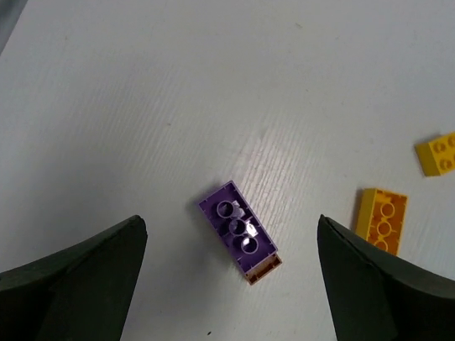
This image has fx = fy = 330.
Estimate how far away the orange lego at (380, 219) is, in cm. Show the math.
Actual size ≈ 3.8 cm
Edges: (357, 214), (402, 225)
Size in the image = √((402 - 357)² + (225 - 214)²) = 46 px
Distance from the camera = focal length · actual size / size in the image = 330 · 3.8 / 46 = 27.3 cm
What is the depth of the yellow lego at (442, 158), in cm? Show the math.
Actual size ≈ 3.2 cm
Edges: (435, 138), (447, 172)
Size in the image = √((447 - 435)² + (172 - 138)²) = 36 px
Distance from the camera = focal length · actual size / size in the image = 330 · 3.2 / 36 = 29.3 cm
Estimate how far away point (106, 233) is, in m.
0.120
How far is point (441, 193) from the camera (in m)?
0.310
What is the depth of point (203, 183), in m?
0.271
